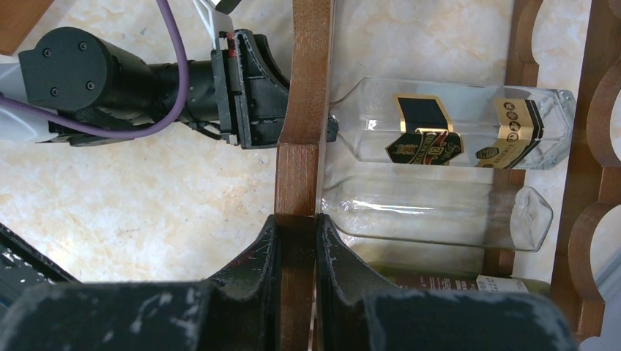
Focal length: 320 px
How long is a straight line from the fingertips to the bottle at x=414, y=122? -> ~16.9 cm
